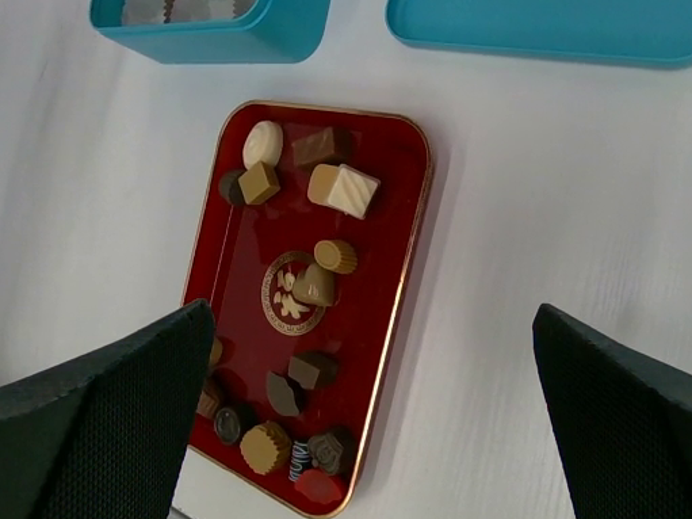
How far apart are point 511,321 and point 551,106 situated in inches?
4.52

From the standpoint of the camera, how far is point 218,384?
0.380 m

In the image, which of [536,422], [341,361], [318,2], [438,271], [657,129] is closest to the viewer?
[657,129]

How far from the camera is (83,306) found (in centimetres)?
48.1

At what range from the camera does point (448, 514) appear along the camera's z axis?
0.283 metres

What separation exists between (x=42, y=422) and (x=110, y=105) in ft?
1.531

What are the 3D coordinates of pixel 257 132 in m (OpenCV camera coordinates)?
(-0.059, -0.086, 0.361)

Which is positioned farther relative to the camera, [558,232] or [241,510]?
[241,510]

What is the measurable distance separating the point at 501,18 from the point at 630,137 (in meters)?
0.099

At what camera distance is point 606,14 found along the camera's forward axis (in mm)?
256

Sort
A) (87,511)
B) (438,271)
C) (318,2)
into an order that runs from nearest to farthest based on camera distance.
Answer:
(87,511) < (438,271) < (318,2)

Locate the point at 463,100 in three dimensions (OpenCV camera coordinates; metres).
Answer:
(0.067, -0.091, 0.297)

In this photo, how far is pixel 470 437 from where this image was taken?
28.0 centimetres

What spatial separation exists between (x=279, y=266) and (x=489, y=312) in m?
0.146

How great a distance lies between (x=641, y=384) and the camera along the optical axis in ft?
0.285

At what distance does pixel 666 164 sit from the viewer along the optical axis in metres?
0.238

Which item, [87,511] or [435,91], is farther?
[435,91]

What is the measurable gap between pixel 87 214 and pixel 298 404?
28.9 centimetres

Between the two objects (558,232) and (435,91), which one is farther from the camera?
(435,91)

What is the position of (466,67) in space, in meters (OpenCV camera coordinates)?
(0.069, -0.110, 0.298)

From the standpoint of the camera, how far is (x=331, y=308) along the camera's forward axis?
0.333 m

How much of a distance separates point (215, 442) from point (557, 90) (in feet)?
0.993

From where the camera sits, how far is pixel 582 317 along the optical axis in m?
0.253
